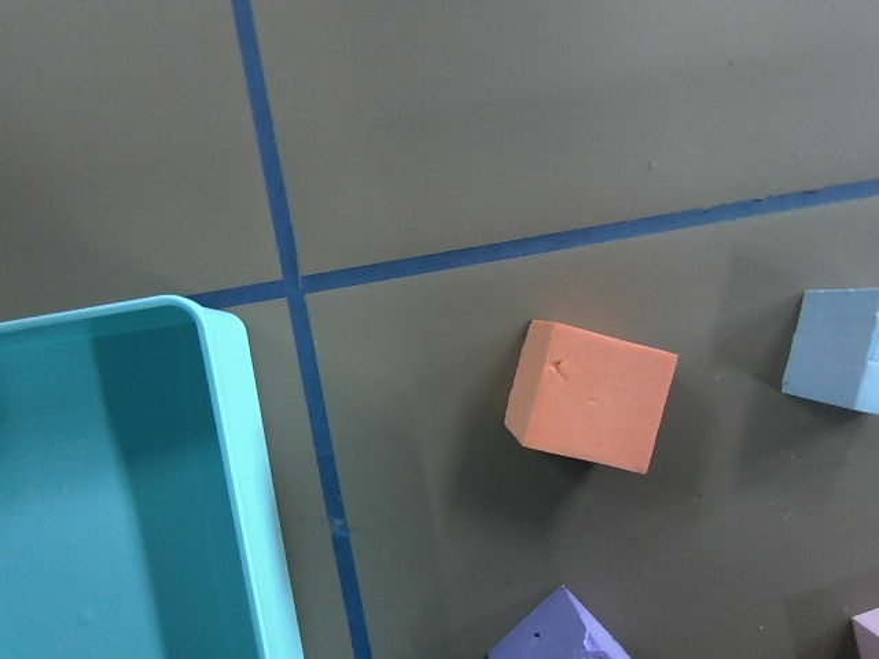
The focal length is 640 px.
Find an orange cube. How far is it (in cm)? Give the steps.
Pixel: (591, 391)
Opposite edges: (572, 456), (604, 335)
Apparent span = sqrt((604 - 572)**2 + (456 - 335)**2) = 125 px
Physical span ~ 5.9 cm
Distance from the camera = focal length * physical span / apparent span = 640 * 5.9 / 125 = 30.2 cm
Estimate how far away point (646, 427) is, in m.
0.306
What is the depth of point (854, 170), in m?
0.368
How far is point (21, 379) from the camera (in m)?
0.337
